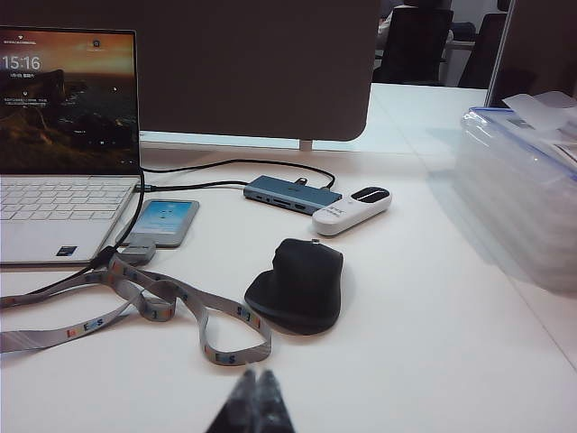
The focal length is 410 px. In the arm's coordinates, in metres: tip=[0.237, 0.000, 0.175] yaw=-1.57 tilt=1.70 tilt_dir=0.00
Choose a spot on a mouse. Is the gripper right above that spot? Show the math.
Mouse: pixel (297, 284)
Going straight down, the gripper lands: below the picture
Gap right in the picture ~ 0.008 m
Gap up in the picture ~ 0.209 m
Picture right, in the arm's axes = (cos(yaw), sin(yaw)) = (cos(-1.57), sin(-1.57)) = (0.001, -1.000)
Picture up, in the arm's axes = (-sin(yaw), cos(yaw)) = (1.000, 0.001)
Move = gap right * picture right + gap up * picture up = 0.008 * (0.001, -1.000) + 0.209 * (1.000, 0.001) = (0.209, -0.008) m
Goal = tip + move = (0.237, 0.000) + (0.209, -0.008) = (0.446, -0.008) m
Length of the move = sqrt(0.209**2 + (-0.008)**2) = 0.209 m
Lined up (within 0.02 m)? 0.209 >= 0.02, so no
